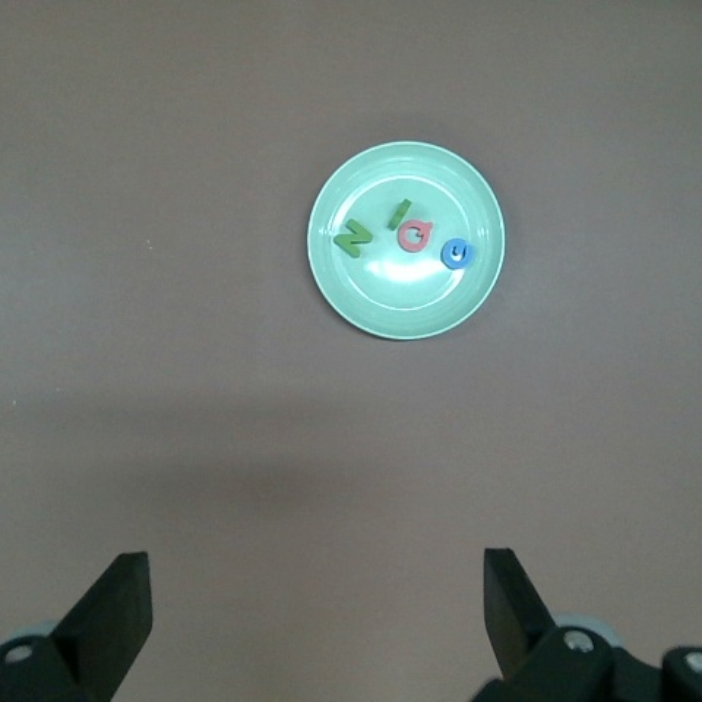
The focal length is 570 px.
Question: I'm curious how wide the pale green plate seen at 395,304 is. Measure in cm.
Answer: 19.9

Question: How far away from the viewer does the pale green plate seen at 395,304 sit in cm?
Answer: 58.7

